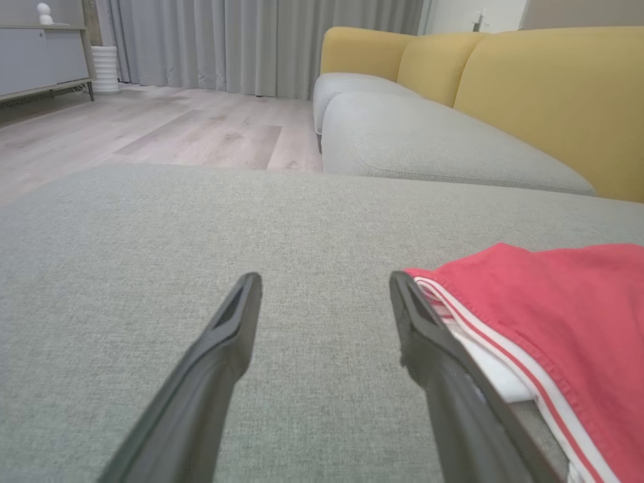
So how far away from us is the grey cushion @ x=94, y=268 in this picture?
9.3 inches
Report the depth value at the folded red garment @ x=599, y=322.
7.4 inches
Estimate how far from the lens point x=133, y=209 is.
12.4 inches
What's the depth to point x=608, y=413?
6.2 inches
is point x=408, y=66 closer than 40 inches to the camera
No
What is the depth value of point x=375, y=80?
86.1 inches
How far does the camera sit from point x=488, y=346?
7.4 inches
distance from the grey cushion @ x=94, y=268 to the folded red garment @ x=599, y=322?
13.2 inches
